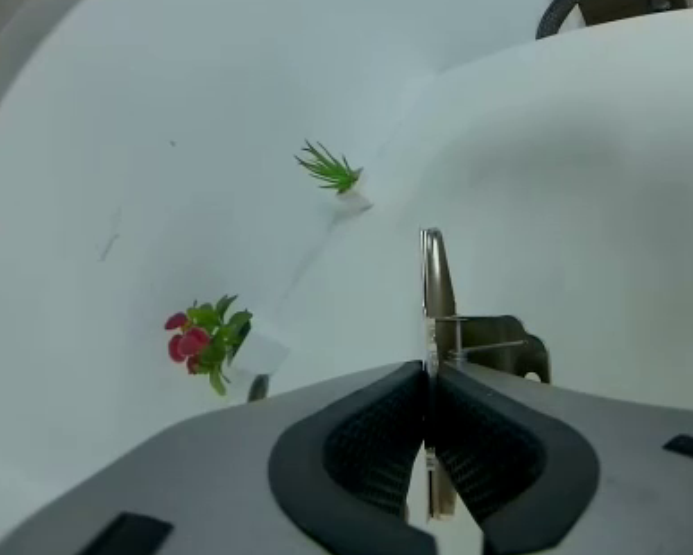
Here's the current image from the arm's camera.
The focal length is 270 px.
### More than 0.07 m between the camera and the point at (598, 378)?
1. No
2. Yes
2.

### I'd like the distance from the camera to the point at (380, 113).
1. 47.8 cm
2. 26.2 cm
1.

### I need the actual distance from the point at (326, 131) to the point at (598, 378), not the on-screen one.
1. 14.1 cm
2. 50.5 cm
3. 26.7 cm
2.

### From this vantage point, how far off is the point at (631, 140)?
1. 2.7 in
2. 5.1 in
2.

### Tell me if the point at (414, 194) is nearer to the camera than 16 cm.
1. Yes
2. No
2.

